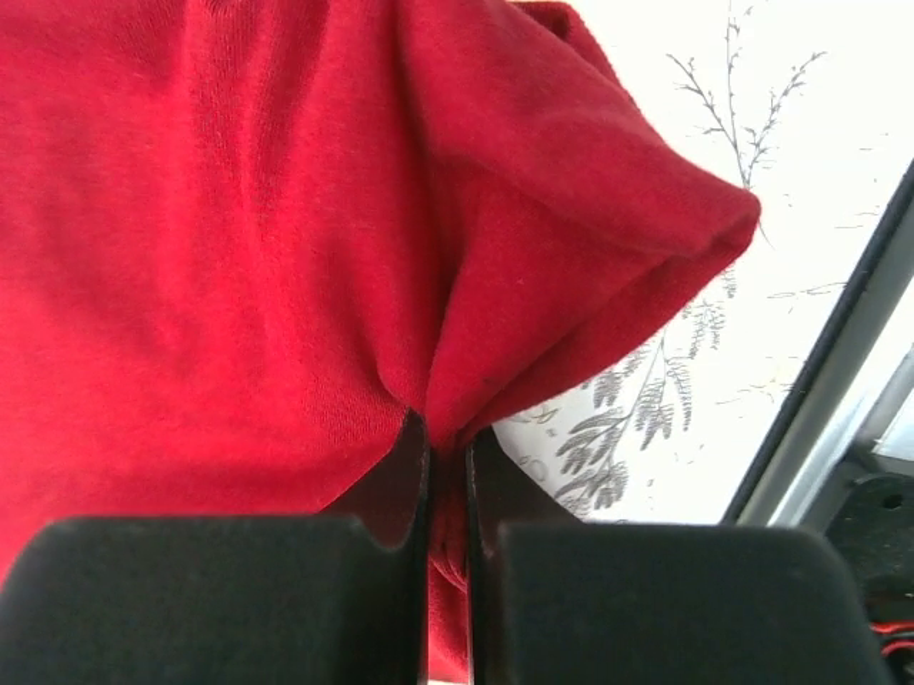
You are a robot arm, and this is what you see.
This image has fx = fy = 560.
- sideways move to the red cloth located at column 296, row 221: 37 millimetres left
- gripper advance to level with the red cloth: 27 millimetres
